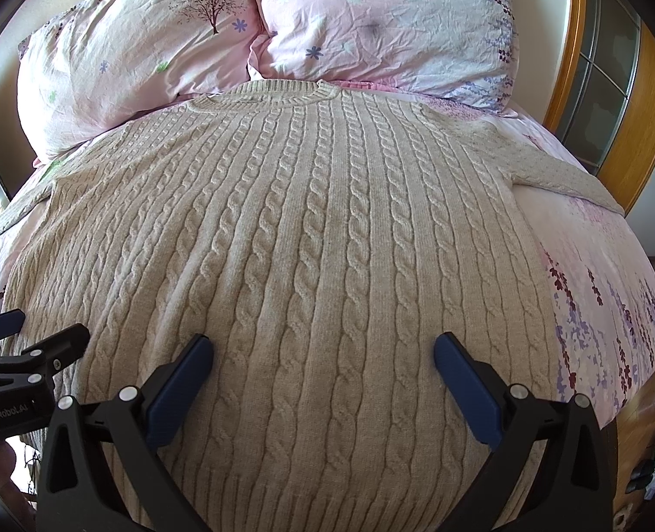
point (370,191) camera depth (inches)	6.6
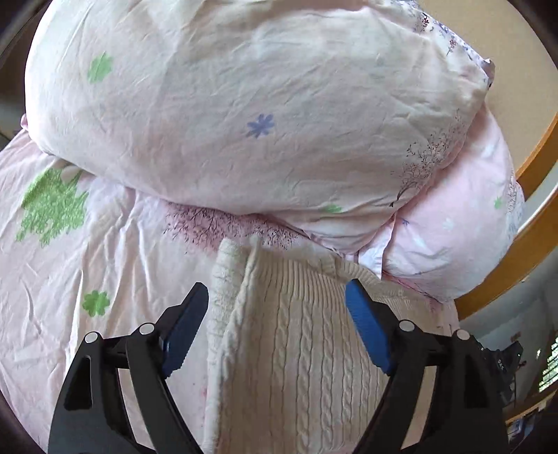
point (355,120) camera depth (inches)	5.3
